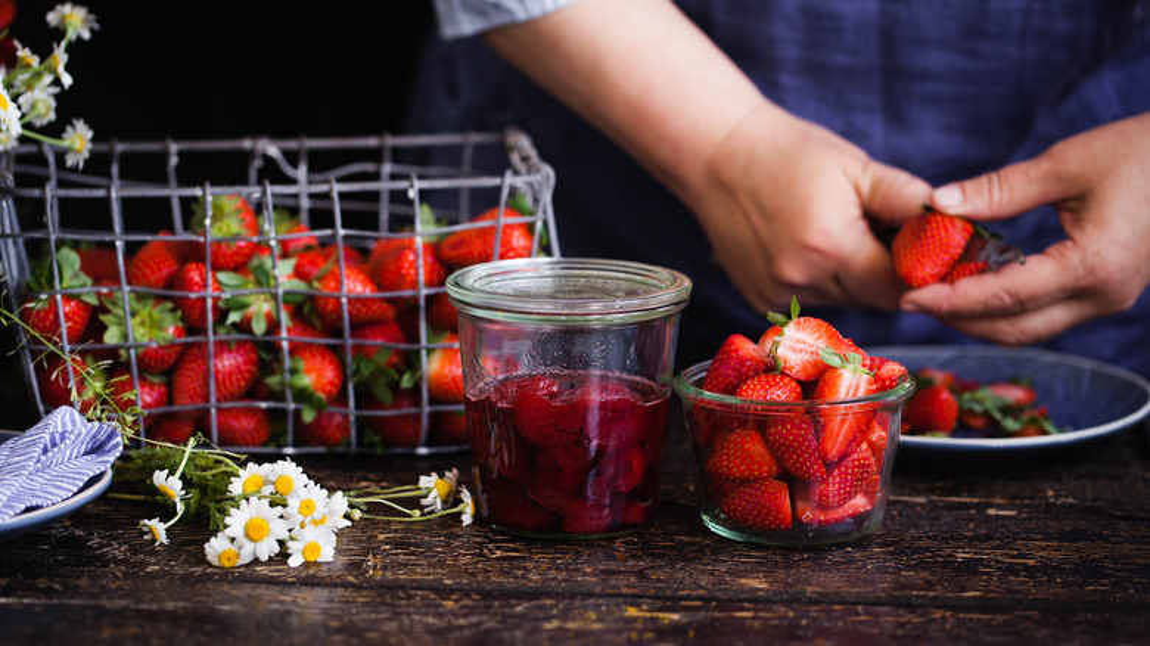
Question: What's the camera's distance to the strawberry at [842, 390] in inches? A rough figure will do. Reply in plain English.
Answer: The scene depth at the strawberry at [842, 390] is 28 in.

Question: How far away from the viewer does the glass jar with strawberry preserves at [568, 388] sit in inches? A rough figure will do. Reply in plain English.
Answer: The glass jar with strawberry preserves at [568, 388] lies at roughly 29 in from the camera.

Question: The halved strawberry at [799, 342] — depth in inches? A rough figure will do. Reply in plain English.
Answer: Relative to the camera, the halved strawberry at [799, 342] sits at a depth of 29 in.

Question: What distance is point [440, 450] from the camera at in inches? A rough figure will do. Reply in plain English.
Answer: The depth of point [440, 450] is 34 in.

